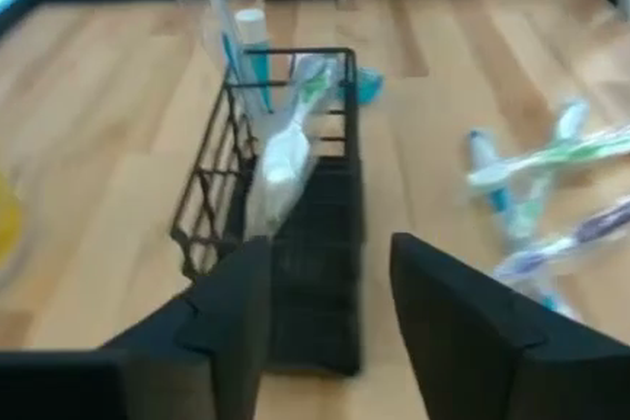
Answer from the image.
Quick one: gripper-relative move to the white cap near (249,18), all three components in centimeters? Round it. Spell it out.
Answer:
left by four centimetres, then up by four centimetres, then forward by twenty-seven centimetres
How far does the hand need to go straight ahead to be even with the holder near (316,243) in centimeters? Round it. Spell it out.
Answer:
fifteen centimetres
